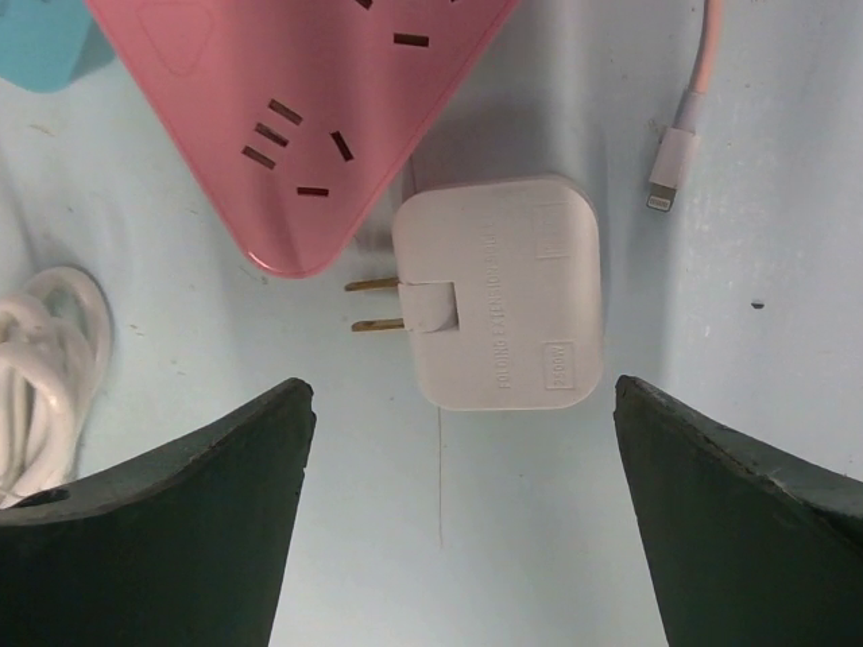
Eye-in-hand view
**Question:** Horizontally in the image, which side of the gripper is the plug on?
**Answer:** right

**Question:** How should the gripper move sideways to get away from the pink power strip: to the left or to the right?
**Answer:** right

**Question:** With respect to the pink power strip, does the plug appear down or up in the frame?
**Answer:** down

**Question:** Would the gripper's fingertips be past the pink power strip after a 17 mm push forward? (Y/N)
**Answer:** N

